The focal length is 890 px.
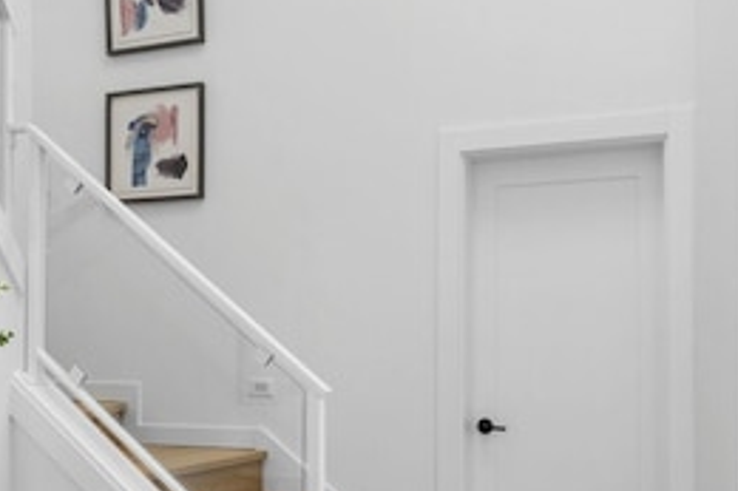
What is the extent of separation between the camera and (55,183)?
3114 mm

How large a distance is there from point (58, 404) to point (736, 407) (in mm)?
2199

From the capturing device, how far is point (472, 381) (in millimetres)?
3651

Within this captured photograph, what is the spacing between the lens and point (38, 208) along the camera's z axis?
3072 millimetres

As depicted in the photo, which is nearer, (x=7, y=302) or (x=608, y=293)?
(x=7, y=302)

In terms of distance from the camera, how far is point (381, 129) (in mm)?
3825

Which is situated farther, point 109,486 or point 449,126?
point 449,126

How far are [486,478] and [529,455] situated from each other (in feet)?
0.67

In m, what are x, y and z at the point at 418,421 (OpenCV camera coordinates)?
(0.21, 0.73, 3.57)

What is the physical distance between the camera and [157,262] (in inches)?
122

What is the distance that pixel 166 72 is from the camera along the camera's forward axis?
4252mm

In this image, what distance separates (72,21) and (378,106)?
1674 millimetres

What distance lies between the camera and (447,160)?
3679mm

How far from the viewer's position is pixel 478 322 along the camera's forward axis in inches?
145

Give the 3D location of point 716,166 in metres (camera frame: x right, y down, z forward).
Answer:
(1.21, -0.26, 3.11)

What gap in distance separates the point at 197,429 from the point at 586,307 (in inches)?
63.5

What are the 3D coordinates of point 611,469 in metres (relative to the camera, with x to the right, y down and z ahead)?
(0.96, 0.89, 3.41)

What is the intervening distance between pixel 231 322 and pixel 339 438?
1014 millimetres

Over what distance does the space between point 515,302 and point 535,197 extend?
0.44 metres

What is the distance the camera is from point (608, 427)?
11.3ft

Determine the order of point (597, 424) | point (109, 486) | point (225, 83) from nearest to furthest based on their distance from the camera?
point (109, 486) → point (597, 424) → point (225, 83)

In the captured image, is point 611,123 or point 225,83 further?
point 225,83

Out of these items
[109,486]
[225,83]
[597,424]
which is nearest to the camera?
[109,486]
